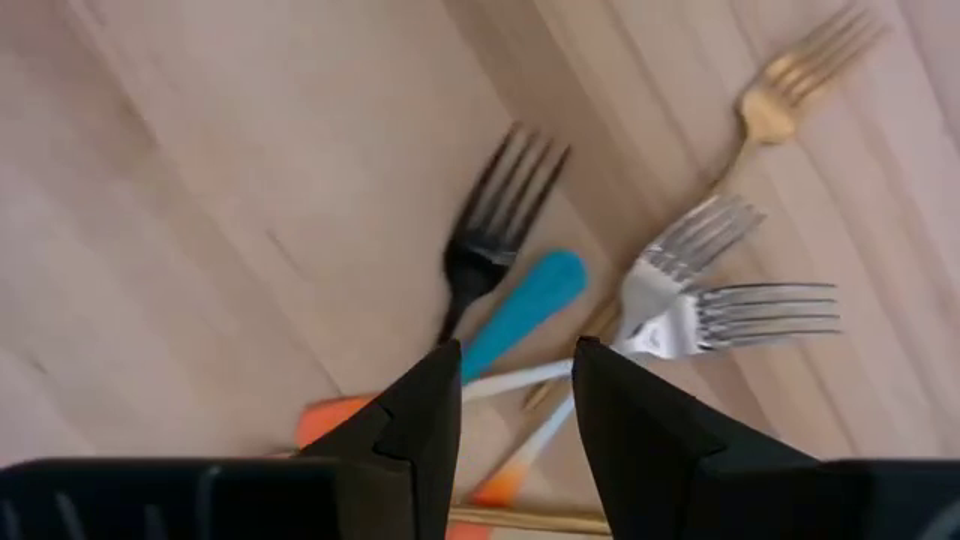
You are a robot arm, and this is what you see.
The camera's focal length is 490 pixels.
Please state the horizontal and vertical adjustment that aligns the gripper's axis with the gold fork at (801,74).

The gripper should go 0.111 m to the right and 0.062 m up.

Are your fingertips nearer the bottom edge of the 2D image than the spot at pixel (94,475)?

No.

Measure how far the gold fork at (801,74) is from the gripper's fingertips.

Estimated at 0.161 m.

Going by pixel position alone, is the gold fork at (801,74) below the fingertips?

No.

